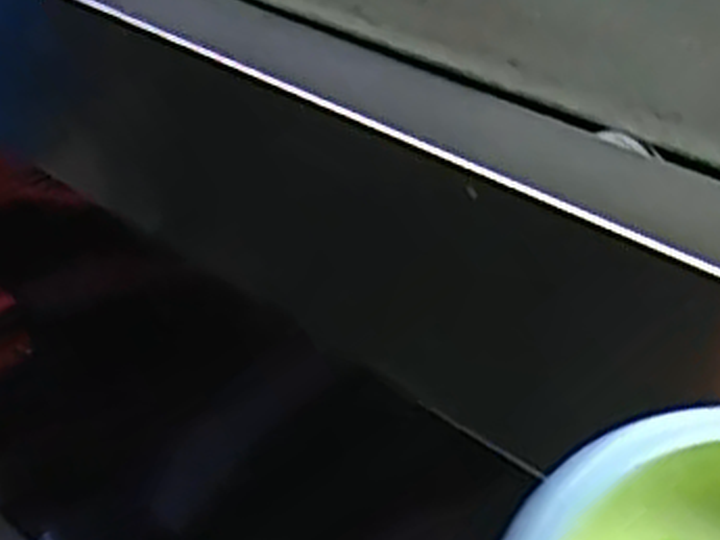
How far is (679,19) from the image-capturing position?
0.441 metres

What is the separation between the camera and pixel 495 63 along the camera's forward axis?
1.285ft

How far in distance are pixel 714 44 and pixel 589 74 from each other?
6.0 cm

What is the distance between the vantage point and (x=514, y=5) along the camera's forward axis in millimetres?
451

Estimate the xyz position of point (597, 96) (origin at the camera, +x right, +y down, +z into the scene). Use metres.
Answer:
(0.076, -0.055, 0.369)

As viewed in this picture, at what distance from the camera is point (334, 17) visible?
0.430 metres

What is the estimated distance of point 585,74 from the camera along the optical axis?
15.28 inches

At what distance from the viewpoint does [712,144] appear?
345 mm

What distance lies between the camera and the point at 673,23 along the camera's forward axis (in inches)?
17.19

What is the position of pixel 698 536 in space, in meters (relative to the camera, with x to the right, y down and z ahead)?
(0.065, 0.051, 0.226)

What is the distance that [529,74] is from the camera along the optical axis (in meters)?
0.386

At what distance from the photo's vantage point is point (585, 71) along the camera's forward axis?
1.273 feet

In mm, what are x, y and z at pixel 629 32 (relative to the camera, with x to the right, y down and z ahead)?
(100, -88, 426)
